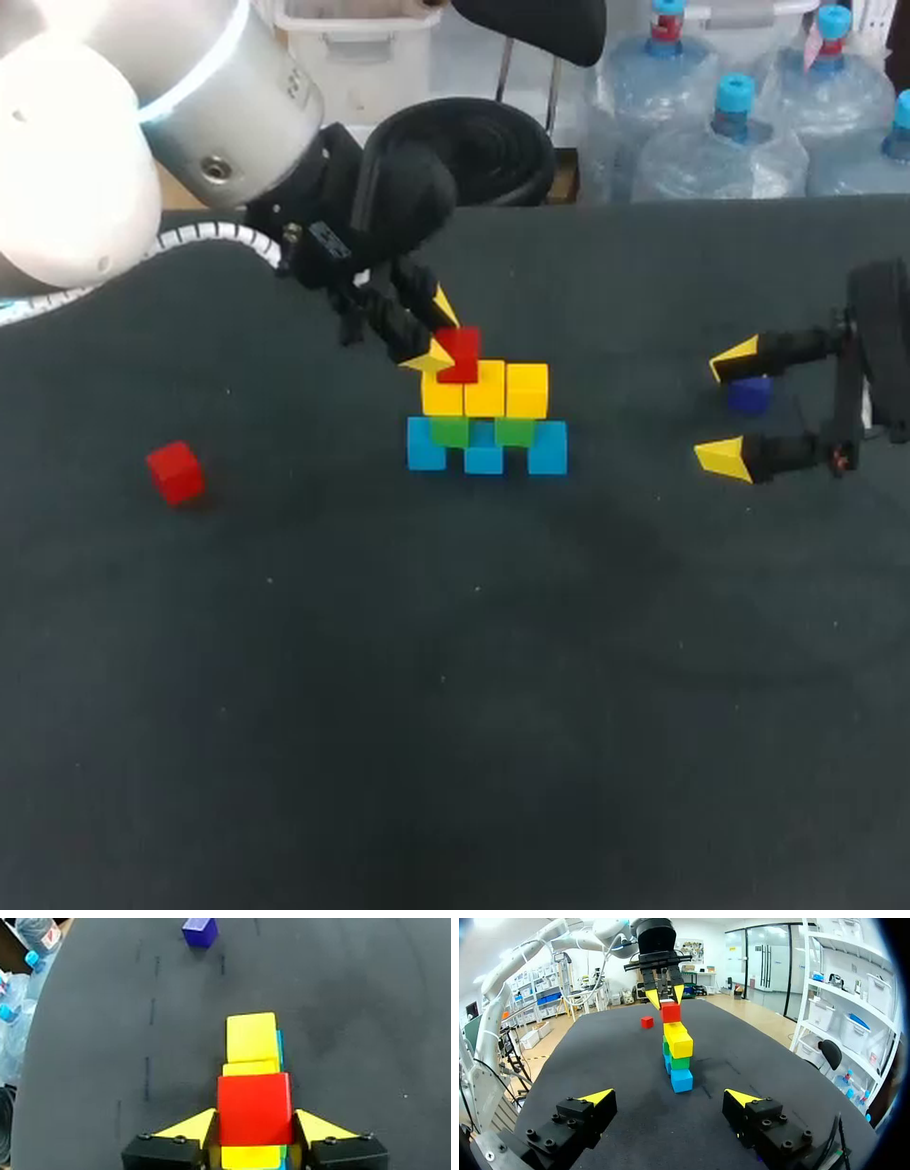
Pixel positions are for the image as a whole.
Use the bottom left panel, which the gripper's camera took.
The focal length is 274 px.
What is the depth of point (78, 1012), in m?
0.306
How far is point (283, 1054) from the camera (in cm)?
25.0
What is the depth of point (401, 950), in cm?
29.8
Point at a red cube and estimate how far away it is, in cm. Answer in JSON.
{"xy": [256, 1108], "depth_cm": 10.7}
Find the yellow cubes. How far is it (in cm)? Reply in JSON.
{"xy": [251, 1036], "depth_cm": 16.5}
